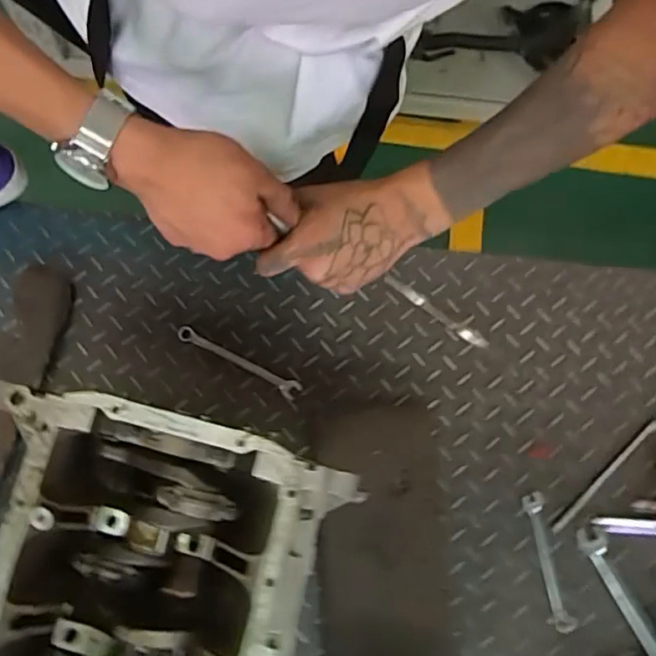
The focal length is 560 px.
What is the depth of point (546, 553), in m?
0.667
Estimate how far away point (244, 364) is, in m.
0.716
